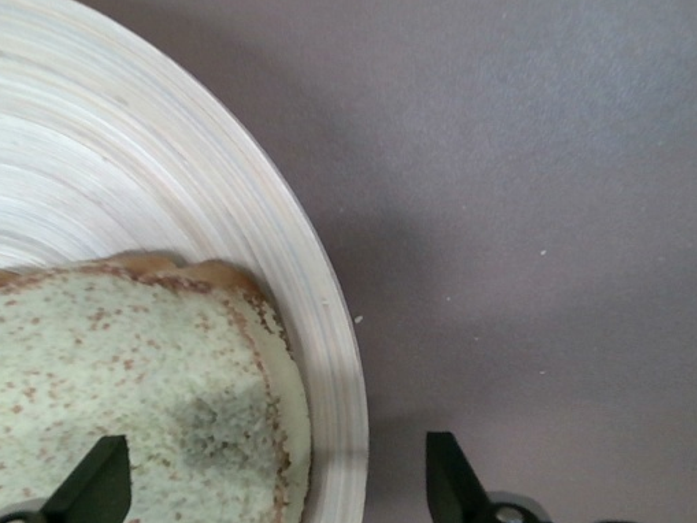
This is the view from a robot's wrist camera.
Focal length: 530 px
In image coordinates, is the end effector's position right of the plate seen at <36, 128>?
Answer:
Yep.
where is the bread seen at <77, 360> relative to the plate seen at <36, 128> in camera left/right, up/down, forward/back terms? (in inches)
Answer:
right by 0.6, down by 3.0 and back by 0.1
